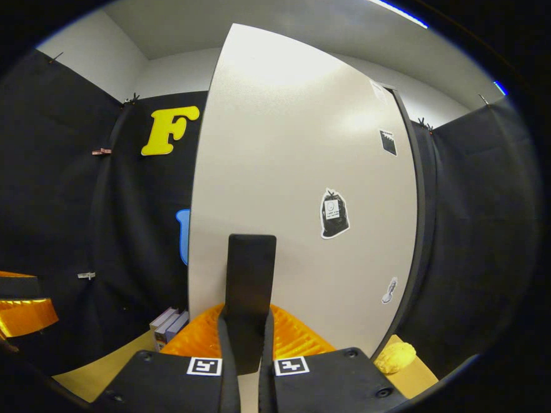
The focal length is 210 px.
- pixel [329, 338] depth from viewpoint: 17.3 cm
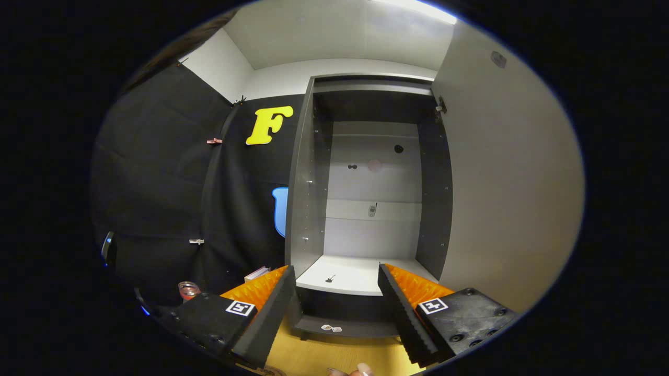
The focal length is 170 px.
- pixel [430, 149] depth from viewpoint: 45.7 cm
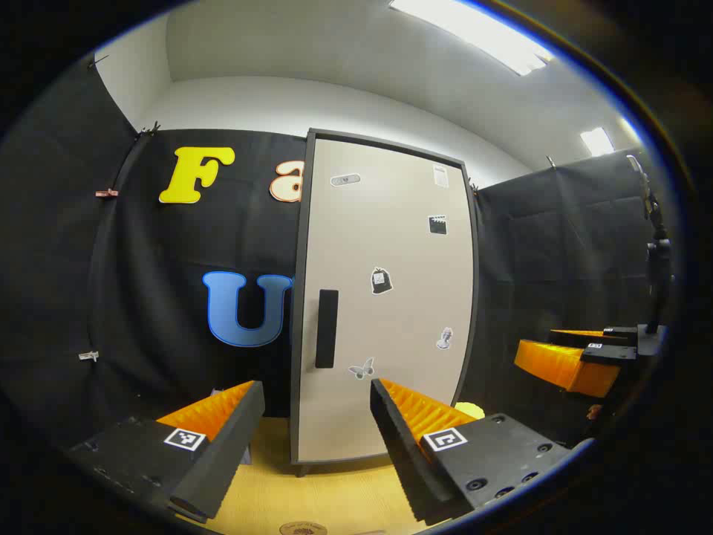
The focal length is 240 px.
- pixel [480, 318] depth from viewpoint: 114.3 cm
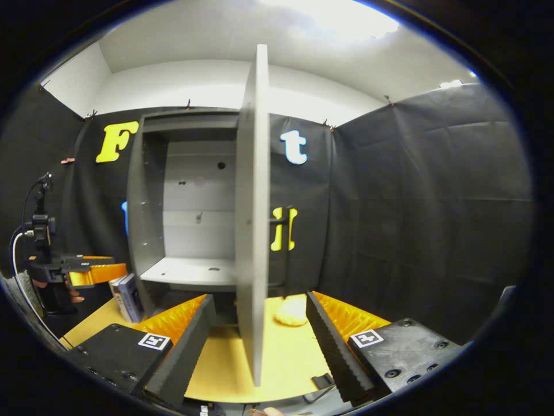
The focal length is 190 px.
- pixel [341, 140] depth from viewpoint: 115.6 cm
